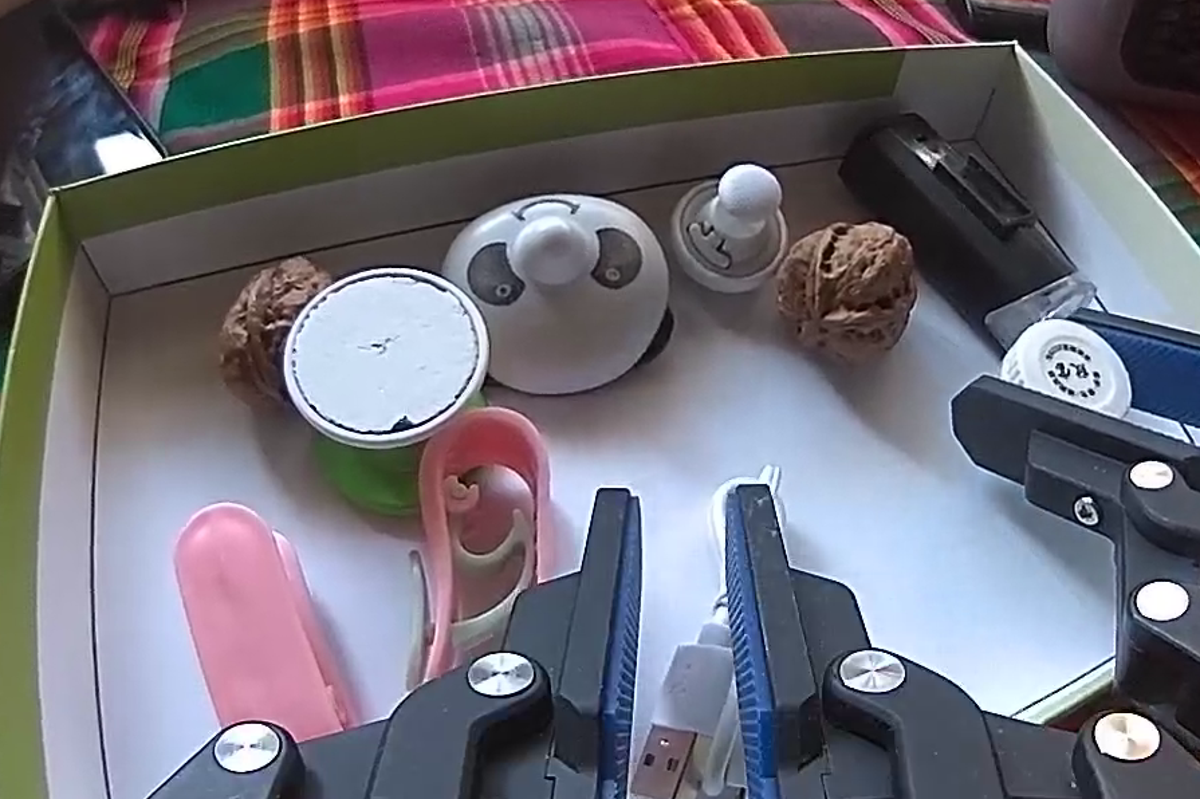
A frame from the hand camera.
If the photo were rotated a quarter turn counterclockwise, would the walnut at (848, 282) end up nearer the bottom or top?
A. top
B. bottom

A. top

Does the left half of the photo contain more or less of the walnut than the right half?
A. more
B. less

B. less

